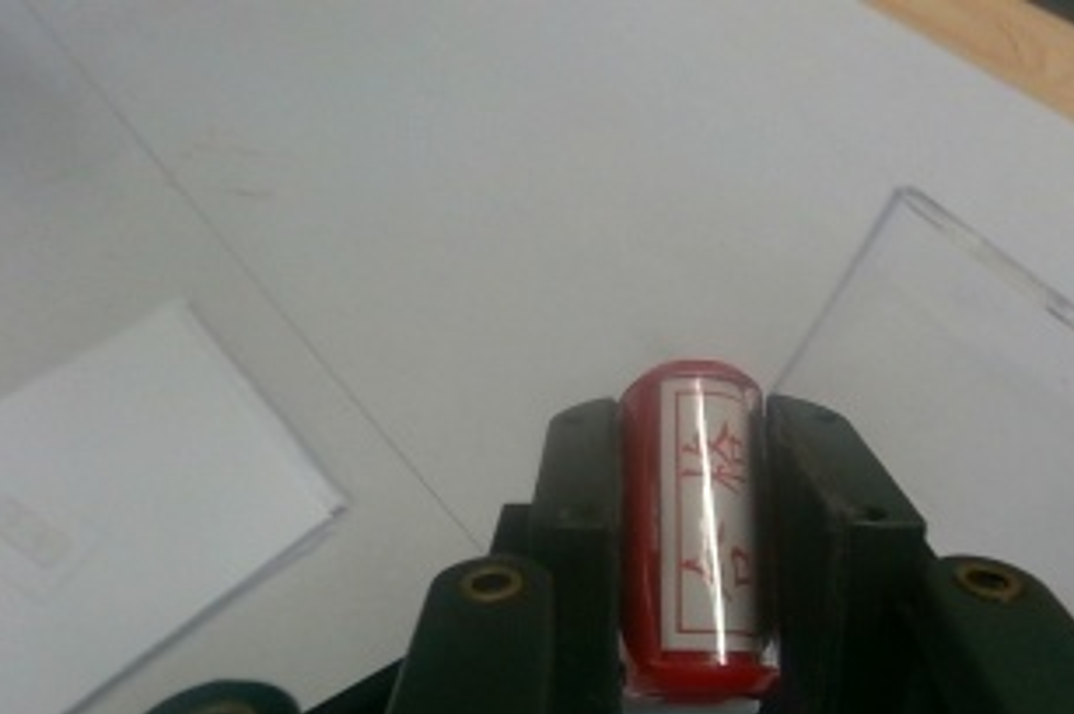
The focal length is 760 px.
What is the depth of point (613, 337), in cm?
25.7
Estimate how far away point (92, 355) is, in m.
0.249
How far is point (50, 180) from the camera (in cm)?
29.4
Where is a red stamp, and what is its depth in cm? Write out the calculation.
Pixel: (690, 526)
Opposite edges: (701, 362), (701, 705)
Span in the image = 705 - 362 = 343 px
Physical span ≈ 4.0 cm
Distance from the camera = focal length * physical span / span in the image = 760 * 4.0 / 343 = 8.9 cm
